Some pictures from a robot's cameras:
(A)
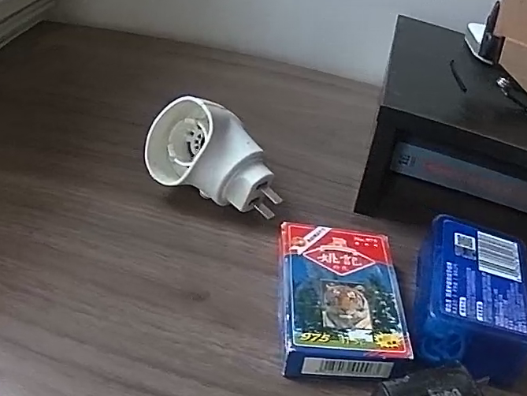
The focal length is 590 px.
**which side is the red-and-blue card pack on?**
right

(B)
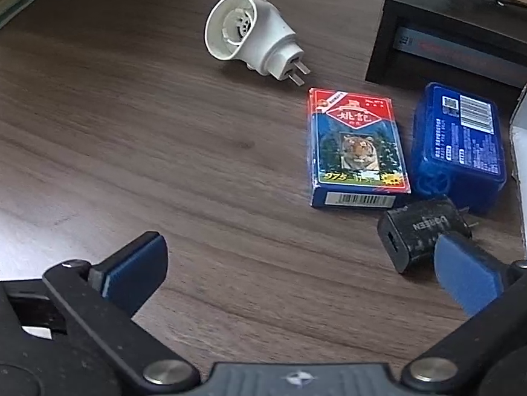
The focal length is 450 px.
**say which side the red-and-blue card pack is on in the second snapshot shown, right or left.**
right

